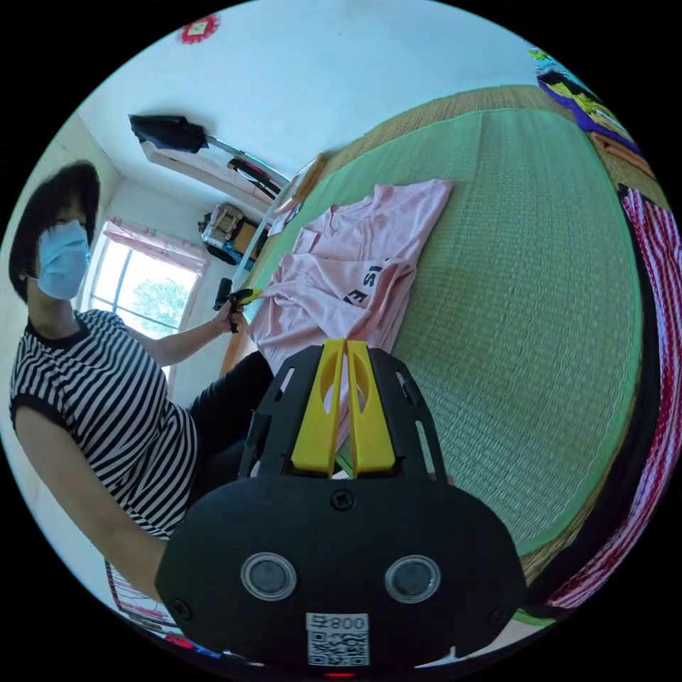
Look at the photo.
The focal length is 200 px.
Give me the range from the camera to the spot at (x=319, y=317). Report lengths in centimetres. ~47 cm
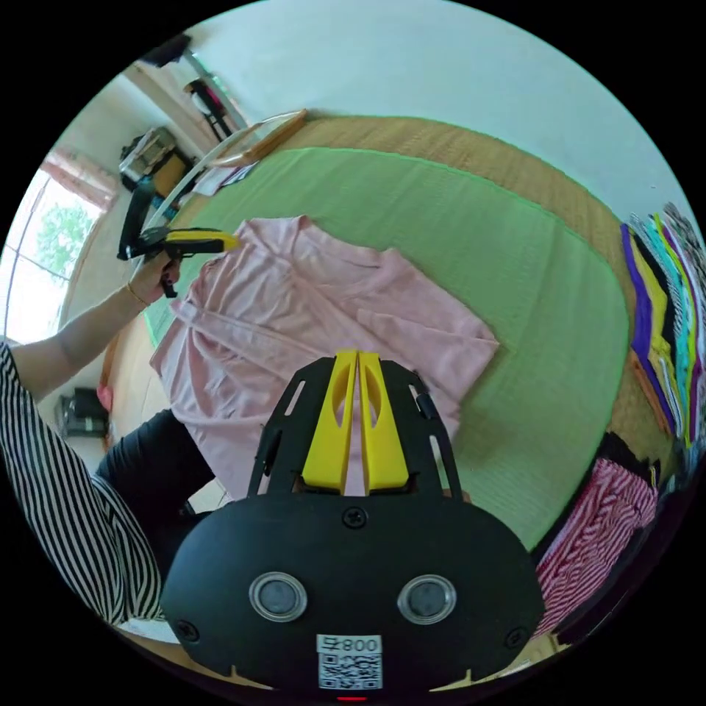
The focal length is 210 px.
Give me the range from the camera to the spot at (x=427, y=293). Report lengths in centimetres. ~36 cm
